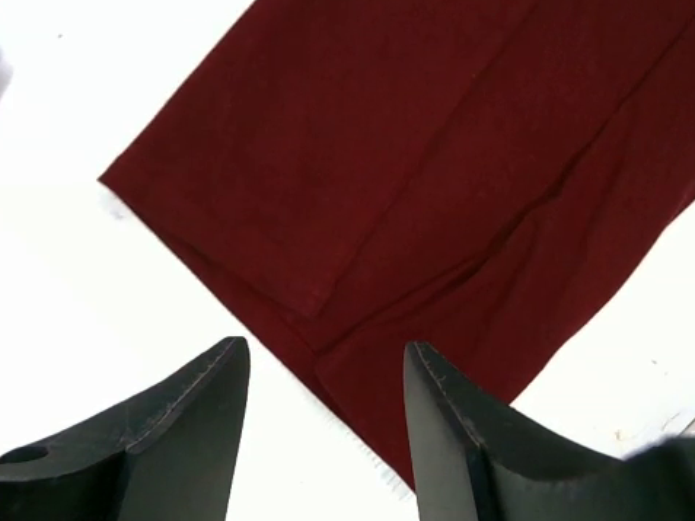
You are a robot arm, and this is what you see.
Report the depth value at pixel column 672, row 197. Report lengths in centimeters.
32.1 cm.
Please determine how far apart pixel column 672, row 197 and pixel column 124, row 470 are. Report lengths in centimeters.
33.5 cm.
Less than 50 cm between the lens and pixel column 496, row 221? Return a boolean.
True
